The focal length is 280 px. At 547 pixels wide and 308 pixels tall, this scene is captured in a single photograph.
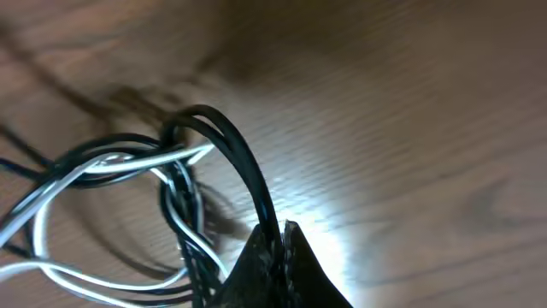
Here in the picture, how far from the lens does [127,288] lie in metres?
0.202

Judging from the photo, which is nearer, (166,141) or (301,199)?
(166,141)

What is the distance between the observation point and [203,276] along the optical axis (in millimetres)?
179

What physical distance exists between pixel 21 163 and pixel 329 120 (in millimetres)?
203

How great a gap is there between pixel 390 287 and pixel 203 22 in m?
0.221

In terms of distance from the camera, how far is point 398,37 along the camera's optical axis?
16.4 cm

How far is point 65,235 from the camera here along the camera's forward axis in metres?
0.194

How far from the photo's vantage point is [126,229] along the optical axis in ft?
0.632

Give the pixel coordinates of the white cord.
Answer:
[94, 168]

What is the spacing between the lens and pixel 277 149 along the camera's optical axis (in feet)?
0.589

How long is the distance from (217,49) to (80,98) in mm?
91

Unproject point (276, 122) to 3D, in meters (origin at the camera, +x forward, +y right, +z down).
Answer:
(0.176, 0.004, -0.019)

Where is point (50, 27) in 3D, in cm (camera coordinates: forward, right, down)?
(16.2, -13.0, -7.4)

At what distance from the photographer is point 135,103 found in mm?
172

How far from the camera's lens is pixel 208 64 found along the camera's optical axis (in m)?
0.167

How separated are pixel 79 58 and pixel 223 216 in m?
0.133
